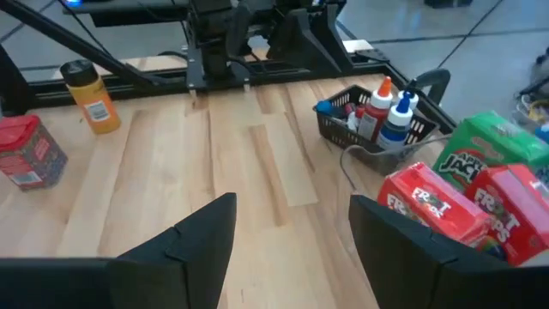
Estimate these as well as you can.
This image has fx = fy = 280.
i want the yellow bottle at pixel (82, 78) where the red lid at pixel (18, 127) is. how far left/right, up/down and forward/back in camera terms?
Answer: Left 4.4 centimeters, down 7.8 centimeters and back 5.6 centimeters.
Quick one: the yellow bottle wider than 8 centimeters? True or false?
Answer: False.
